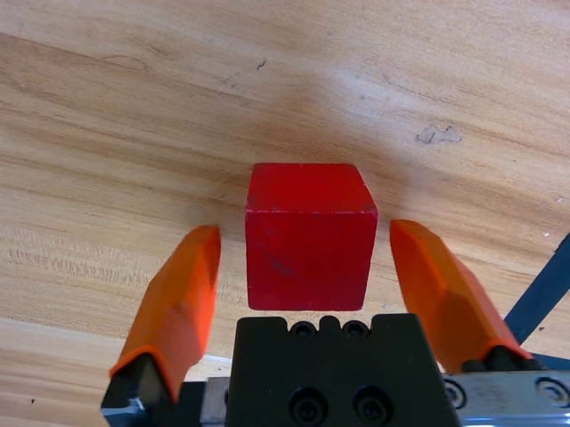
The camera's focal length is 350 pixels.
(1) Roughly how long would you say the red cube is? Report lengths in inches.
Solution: 2.1 inches.
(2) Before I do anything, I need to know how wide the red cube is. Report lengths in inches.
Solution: 1.5 inches.
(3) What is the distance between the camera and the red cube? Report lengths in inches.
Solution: 4.3 inches.
